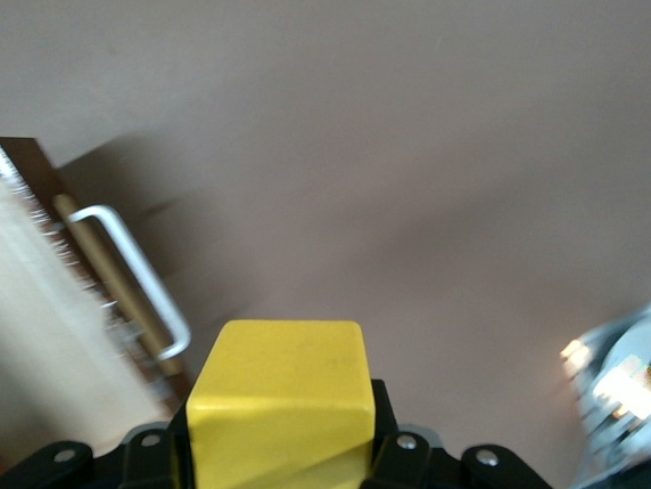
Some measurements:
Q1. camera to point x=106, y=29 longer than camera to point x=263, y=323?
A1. Yes.

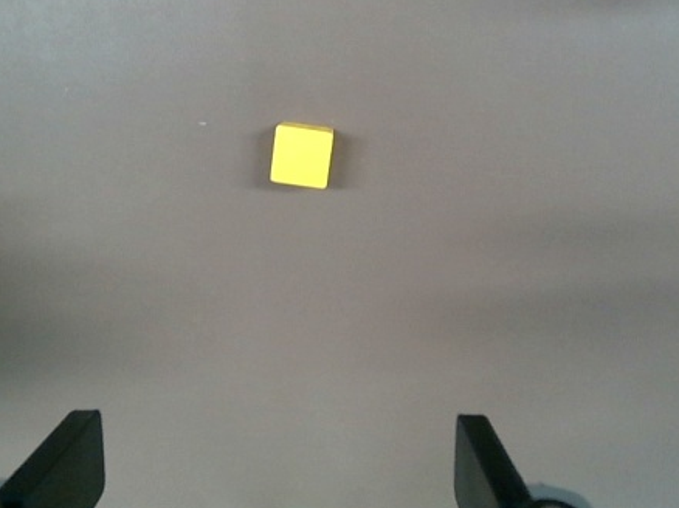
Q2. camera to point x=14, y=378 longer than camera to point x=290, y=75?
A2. Yes.

